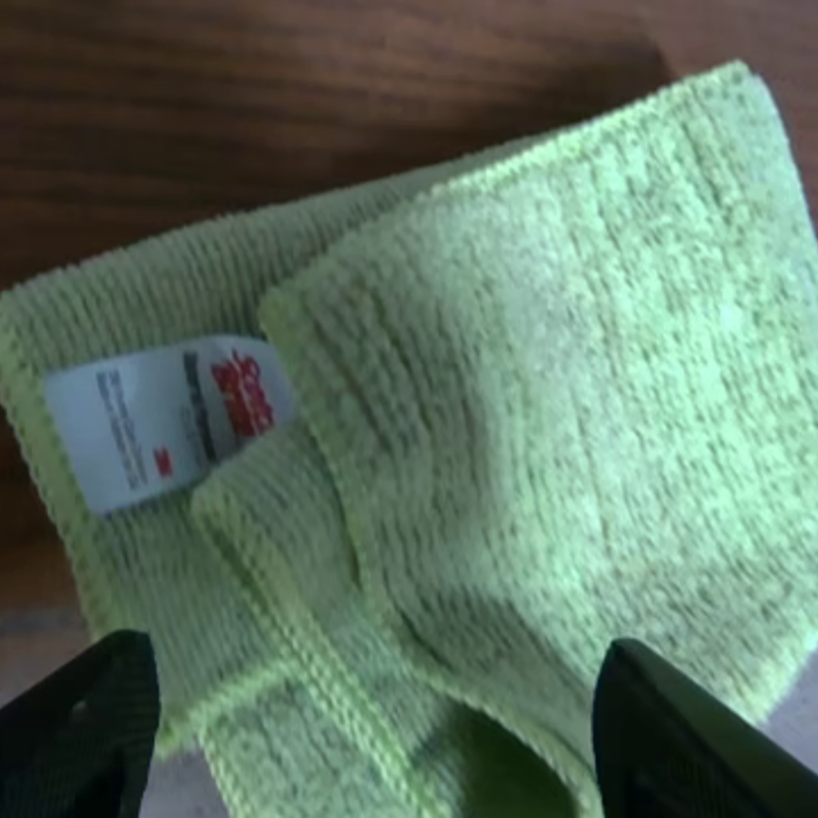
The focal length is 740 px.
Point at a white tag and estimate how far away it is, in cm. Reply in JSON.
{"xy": [162, 410], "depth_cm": 10.4}
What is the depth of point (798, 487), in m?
0.150
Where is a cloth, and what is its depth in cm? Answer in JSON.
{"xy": [576, 466], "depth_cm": 12.9}
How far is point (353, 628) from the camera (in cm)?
11.2
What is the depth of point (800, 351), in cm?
14.8
